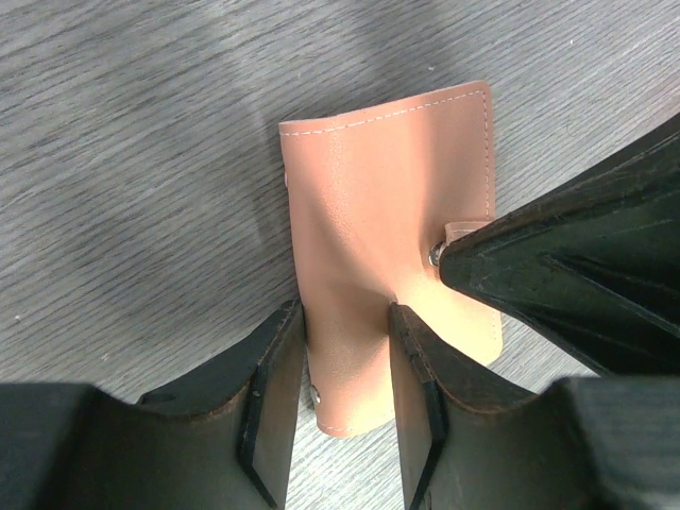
| shallower of the point at (132, 39) and the point at (353, 317) | The point at (132, 39). |
| the point at (350, 160) distance to camera | 12.8 cm. |
| distance from camera to the point at (150, 131) | 11.8 cm. |
| the point at (187, 478) or the point at (560, 261) in front | The point at (187, 478). |
